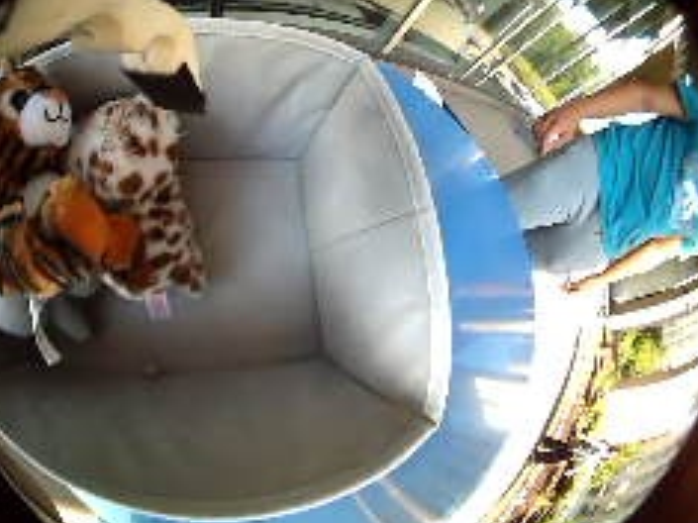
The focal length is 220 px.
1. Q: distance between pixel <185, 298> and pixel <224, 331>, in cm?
4.5 centimetres
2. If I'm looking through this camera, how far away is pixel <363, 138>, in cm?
13.5 centimetres
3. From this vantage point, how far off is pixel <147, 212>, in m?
0.105 metres
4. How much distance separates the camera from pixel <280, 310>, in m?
0.207 metres
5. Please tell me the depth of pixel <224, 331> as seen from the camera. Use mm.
181 millimetres
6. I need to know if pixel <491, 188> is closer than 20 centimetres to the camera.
no
